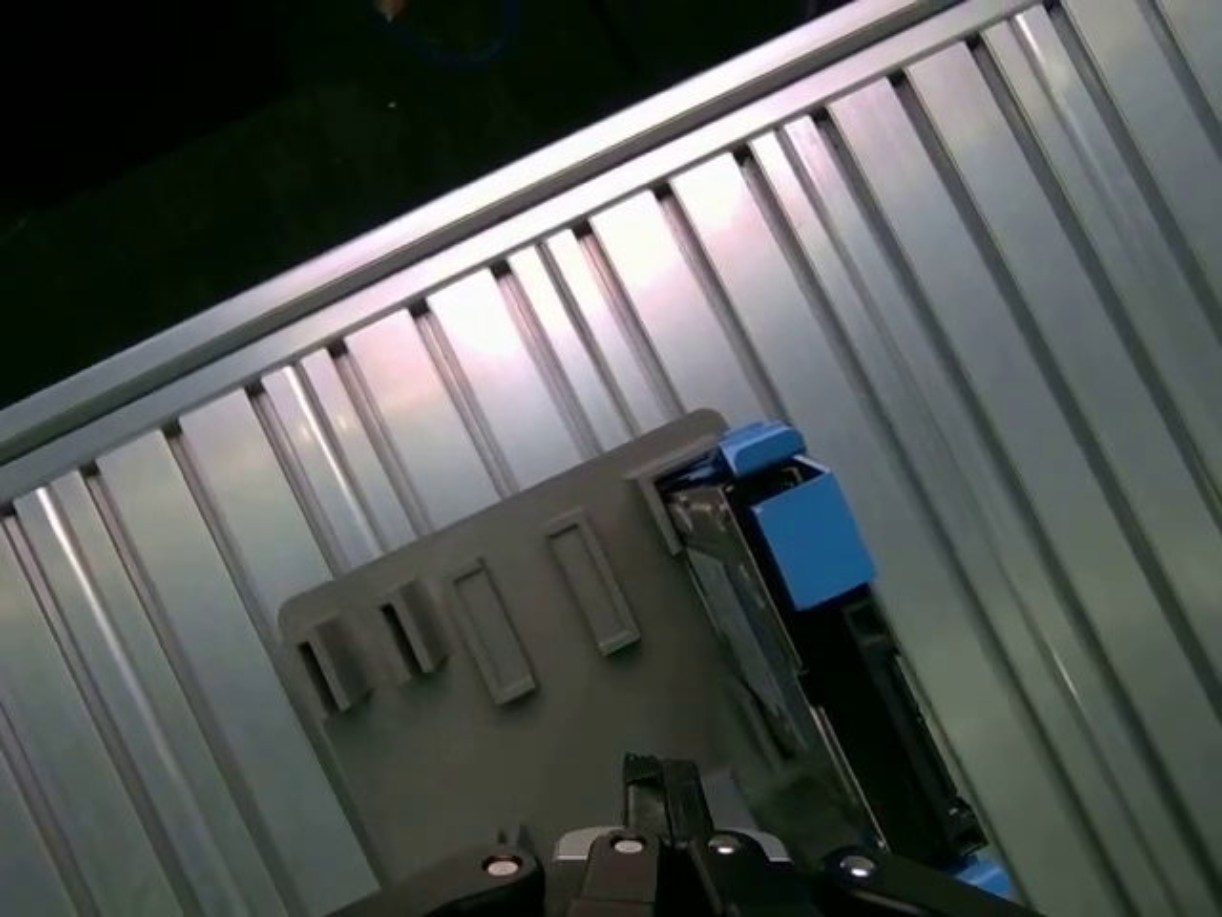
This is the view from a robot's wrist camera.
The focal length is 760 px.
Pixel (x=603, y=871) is 0.223m above the table.
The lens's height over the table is 0.327m.
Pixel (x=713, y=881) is 0.224m above the table.
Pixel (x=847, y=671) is 0.154m above the table.
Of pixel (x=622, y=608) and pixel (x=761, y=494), pixel (x=622, y=608) is lower.
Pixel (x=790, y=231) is 0.000m above the table.
